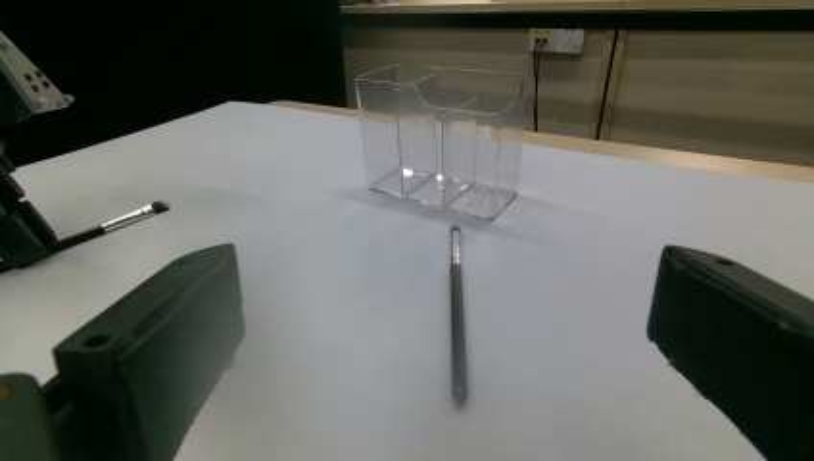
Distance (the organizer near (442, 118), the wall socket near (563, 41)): 1276 millimeters
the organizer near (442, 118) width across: 131 millimeters
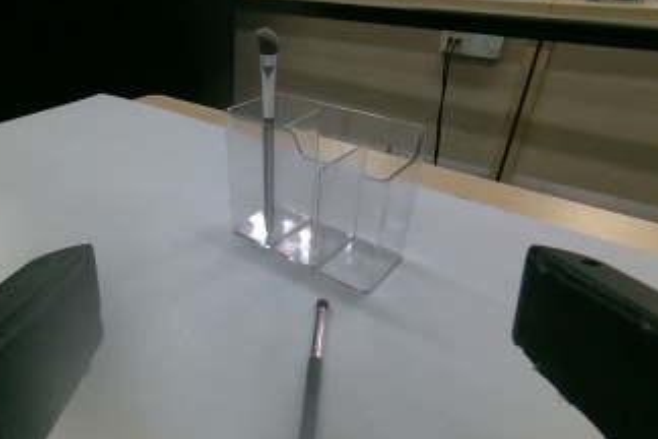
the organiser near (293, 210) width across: 132 millimeters
